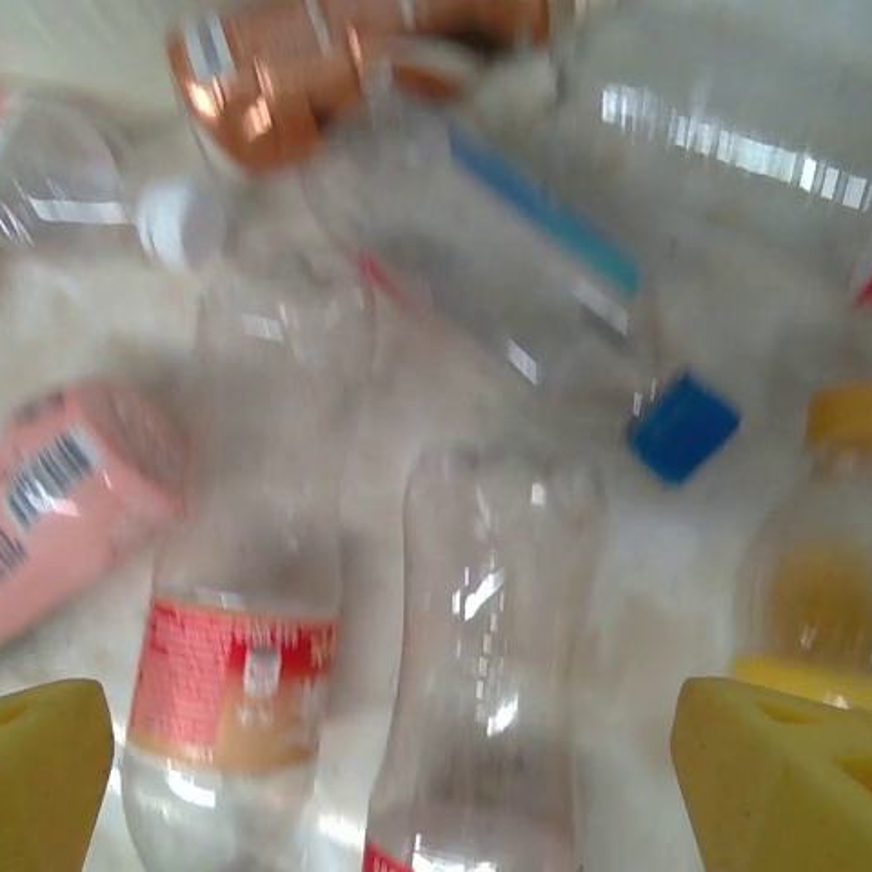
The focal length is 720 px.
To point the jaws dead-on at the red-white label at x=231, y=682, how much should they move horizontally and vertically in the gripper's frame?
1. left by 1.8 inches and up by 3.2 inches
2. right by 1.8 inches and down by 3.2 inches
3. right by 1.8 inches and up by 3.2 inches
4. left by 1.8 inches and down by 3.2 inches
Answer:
4. left by 1.8 inches and down by 3.2 inches
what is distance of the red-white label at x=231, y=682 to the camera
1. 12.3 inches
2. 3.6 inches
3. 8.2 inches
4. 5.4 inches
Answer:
3. 8.2 inches
